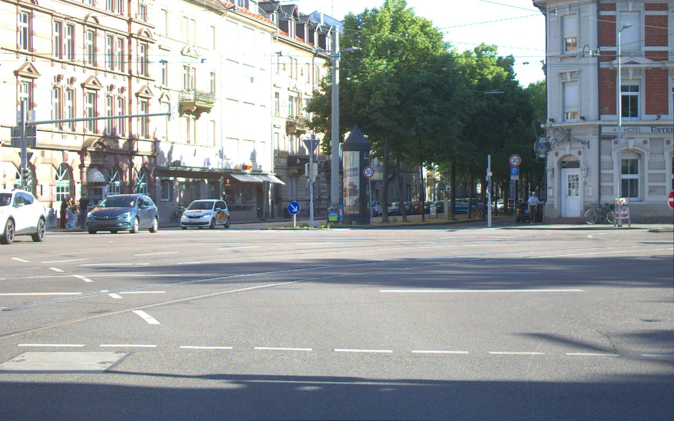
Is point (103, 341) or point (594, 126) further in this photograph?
point (594, 126)

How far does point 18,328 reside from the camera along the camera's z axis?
12230mm

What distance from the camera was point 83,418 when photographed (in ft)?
25.1

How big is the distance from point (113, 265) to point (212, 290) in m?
6.30

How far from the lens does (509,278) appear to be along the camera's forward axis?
19.2m

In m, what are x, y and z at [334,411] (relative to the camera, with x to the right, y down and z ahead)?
(-0.01, 1.36, 8.02)

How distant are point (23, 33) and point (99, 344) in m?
52.1

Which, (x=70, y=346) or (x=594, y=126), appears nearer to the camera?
(x=70, y=346)

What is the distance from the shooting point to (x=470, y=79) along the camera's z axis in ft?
226

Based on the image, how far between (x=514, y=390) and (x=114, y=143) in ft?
205

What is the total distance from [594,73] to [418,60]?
12880 millimetres

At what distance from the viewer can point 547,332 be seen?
12.5m

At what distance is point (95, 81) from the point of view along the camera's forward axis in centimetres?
6789

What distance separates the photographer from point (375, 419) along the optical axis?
780cm

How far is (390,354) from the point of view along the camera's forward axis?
1081cm

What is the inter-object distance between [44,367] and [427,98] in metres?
60.2

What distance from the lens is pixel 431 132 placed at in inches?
2848

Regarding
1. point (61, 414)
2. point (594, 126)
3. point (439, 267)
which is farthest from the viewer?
point (594, 126)

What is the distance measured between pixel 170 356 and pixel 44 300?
17.9ft

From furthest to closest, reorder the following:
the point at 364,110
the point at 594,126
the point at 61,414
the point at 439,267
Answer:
the point at 364,110 → the point at 594,126 → the point at 439,267 → the point at 61,414

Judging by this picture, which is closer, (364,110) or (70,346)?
(70,346)

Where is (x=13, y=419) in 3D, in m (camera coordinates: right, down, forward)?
(-2.03, 1.34, 7.61)

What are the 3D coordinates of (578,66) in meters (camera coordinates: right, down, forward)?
(11.92, -6.81, 58.77)
